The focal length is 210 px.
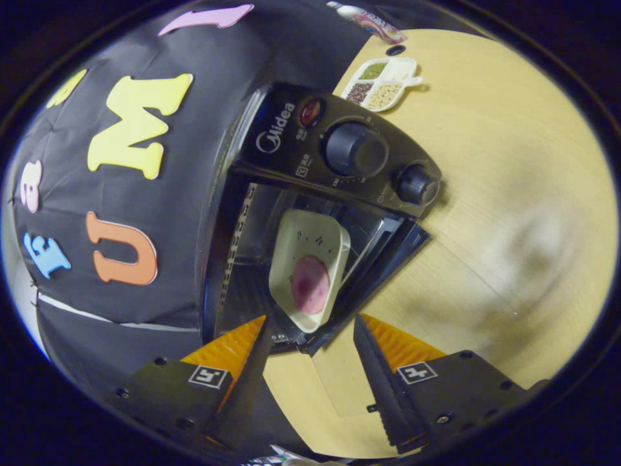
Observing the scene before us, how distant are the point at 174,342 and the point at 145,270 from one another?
1.298ft

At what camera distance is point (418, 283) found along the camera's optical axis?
0.658 feet

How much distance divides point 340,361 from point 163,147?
27.62 inches

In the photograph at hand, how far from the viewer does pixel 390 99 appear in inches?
9.08

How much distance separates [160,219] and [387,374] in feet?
2.282

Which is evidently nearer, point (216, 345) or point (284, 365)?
point (216, 345)

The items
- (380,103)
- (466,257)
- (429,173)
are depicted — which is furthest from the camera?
(380,103)

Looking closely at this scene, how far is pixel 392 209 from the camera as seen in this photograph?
6.29 inches

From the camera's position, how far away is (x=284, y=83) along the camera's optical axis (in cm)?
7.5

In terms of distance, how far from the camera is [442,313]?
16.6 centimetres

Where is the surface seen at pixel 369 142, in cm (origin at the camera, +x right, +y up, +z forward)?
(3.2, 5.6, 10.0)

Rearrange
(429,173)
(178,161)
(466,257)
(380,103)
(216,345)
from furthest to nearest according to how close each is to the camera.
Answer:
1. (178,161)
2. (380,103)
3. (466,257)
4. (429,173)
5. (216,345)

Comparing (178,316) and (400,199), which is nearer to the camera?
(400,199)

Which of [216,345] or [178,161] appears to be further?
[178,161]

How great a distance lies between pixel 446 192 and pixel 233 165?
0.204m

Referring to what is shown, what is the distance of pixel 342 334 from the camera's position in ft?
0.915

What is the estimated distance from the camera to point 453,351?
139 mm

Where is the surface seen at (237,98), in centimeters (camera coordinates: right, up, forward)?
(-18.7, 40.2, 41.0)

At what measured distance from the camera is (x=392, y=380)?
59 mm

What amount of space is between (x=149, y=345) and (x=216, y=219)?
37.87 inches

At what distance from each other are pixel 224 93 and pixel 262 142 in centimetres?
50.4

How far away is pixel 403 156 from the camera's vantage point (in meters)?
0.129

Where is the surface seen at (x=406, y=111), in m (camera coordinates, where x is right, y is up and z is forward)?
(0.138, 0.197, 0.225)
